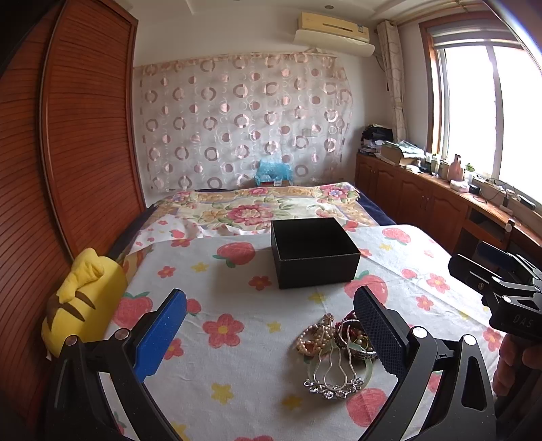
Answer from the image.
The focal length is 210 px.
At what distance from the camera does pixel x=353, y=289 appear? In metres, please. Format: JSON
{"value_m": 0.31}
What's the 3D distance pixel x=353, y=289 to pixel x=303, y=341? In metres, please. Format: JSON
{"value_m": 0.13}
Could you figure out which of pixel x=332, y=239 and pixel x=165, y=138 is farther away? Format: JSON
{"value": "pixel x=165, y=138"}
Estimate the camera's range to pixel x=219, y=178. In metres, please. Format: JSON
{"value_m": 2.11}
